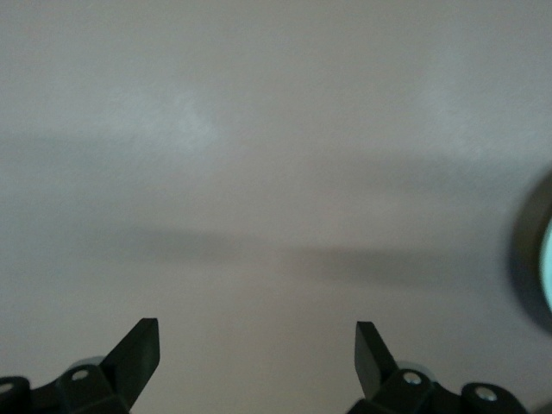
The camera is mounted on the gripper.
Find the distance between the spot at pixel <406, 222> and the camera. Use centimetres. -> 29.9 cm.
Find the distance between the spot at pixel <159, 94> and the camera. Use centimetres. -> 29.4 cm.
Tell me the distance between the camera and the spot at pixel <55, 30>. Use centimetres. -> 29.1 cm.
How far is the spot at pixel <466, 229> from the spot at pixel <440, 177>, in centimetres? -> 5.4 cm.
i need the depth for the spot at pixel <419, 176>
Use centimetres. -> 29.1 cm.
